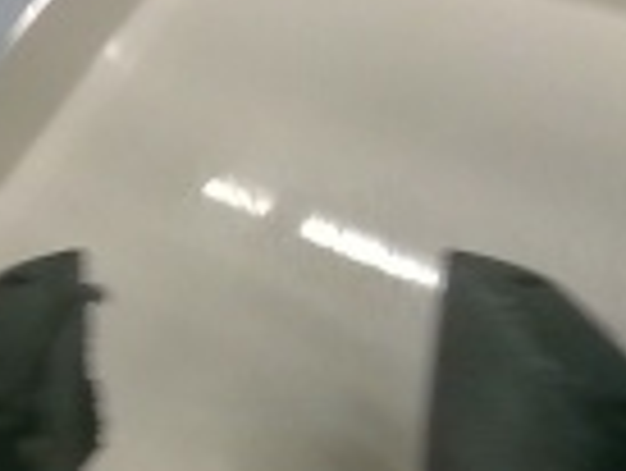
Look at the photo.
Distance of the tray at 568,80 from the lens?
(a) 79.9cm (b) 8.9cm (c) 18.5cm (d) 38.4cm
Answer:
(c) 18.5cm
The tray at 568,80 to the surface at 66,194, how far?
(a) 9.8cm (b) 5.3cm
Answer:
(a) 9.8cm
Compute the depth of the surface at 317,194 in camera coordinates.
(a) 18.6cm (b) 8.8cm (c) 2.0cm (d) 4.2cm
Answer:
(a) 18.6cm
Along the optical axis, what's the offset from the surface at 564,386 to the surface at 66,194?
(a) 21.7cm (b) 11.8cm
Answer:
(b) 11.8cm
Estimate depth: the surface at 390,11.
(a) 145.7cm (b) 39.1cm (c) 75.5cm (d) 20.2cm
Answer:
(d) 20.2cm
